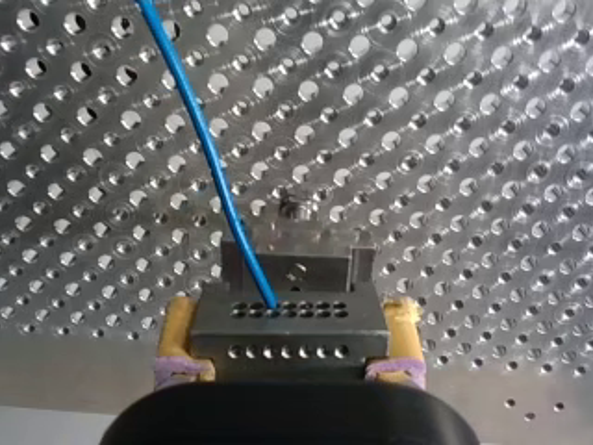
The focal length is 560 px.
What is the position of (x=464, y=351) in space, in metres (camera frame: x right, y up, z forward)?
(0.096, -0.074, 0.322)

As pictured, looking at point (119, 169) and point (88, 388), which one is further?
point (88, 388)

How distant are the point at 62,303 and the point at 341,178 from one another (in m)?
0.173

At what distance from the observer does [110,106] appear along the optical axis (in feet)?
0.831

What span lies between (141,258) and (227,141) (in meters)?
0.083

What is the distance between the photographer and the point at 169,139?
261 mm

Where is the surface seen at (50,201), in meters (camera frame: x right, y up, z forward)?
(-0.123, 0.011, 0.278)

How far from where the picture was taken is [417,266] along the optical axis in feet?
0.958

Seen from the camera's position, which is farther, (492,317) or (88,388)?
(88,388)

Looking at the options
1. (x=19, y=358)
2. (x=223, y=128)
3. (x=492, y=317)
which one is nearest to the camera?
(x=223, y=128)

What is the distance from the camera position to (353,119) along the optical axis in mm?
254

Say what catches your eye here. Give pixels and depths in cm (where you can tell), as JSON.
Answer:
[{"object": "table", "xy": [490, 139], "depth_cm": 25.8}, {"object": "blue cable", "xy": [210, 149]}]

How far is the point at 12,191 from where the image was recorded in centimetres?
27.7

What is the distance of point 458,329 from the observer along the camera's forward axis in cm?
31.3

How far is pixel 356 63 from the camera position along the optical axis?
24.2 centimetres

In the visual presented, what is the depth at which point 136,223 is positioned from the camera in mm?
283

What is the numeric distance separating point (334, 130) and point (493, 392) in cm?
19.2
